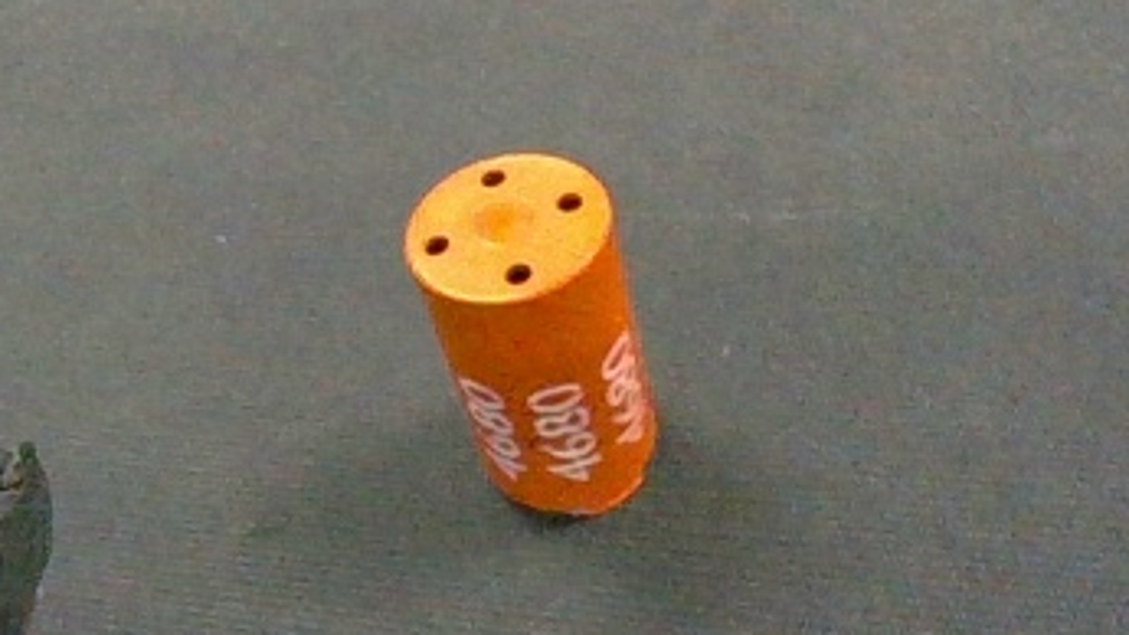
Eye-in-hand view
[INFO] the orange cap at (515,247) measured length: 87 mm
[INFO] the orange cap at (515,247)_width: 41 mm
